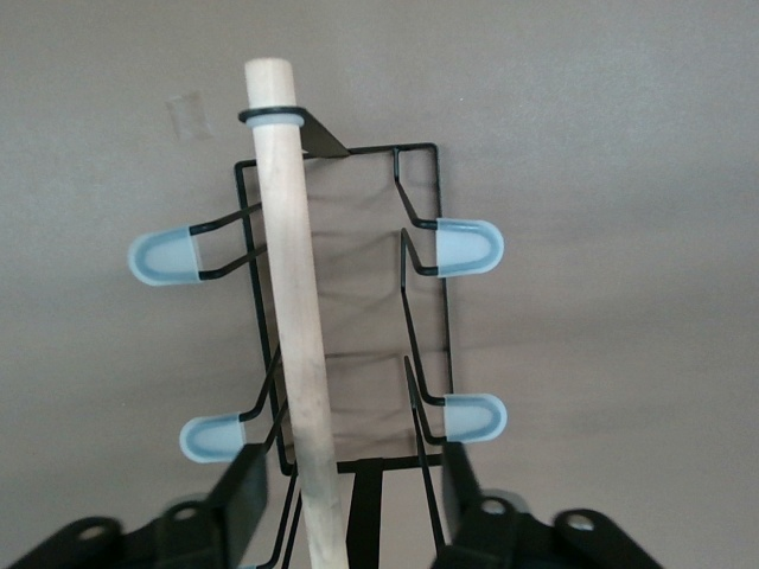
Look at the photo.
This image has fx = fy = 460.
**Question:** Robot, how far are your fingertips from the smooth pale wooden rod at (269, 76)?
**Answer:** 12.8cm

